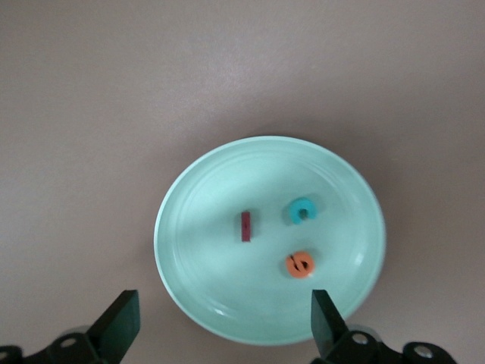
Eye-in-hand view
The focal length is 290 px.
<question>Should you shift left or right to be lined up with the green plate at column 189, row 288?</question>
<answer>left</answer>
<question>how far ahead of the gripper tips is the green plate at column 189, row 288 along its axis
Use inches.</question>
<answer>4 inches more.</answer>
